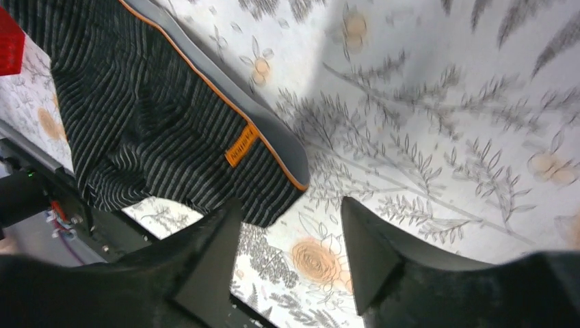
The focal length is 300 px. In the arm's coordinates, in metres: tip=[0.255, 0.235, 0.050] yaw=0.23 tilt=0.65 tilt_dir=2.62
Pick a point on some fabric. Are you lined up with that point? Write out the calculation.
Fabric: at (154, 129)
Going straight down, the gripper lands at: (305, 190)
Offset right in the picture ≈ -0.110 m
Offset up in the picture ≈ 0.021 m
Picture right, in the arm's axes = (cos(yaw), sin(yaw)) = (cos(0.23), sin(0.23)) = (0.974, 0.228)
Picture up, in the arm's axes = (-sin(yaw), cos(yaw)) = (-0.228, 0.974)
Move = offset right × picture right + offset up × picture up = -0.110 × (0.974, 0.228) + 0.021 × (-0.228, 0.974) = (-0.112, -0.005) m
Target = tip + move = (0.255, 0.235) + (-0.112, -0.005) = (0.143, 0.230) m
Length of the move = √((-0.112)² + (-0.005)²) = 0.112 m
Lined up (within 0.02 m)? 0.112 ≥ 0.02, so no
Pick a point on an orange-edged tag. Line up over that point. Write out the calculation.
Orange-edged tag: at (238, 150)
Going straight down, the gripper lands at: (305, 190)
Offset right in the picture ≈ -0.051 m
Offset up in the picture ≈ 0.012 m
Picture right, in the arm's axes = (cos(yaw), sin(yaw)) = (cos(0.23), sin(0.23)) = (0.974, 0.228)
Picture up, in the arm's axes = (-sin(yaw), cos(yaw)) = (-0.228, 0.974)
Move = offset right × picture right + offset up × picture up = -0.051 × (0.974, 0.228) + 0.012 × (-0.228, 0.974) = (-0.052, 0.000) m
Target = tip + move = (0.255, 0.235) + (-0.052, 0.000) = (0.203, 0.235) m
Length of the move = √((-0.052)² + 0.000²) = 0.052 m
Lined up to begin with (within 0.02 m)? 0.052 ≥ 0.02, so no
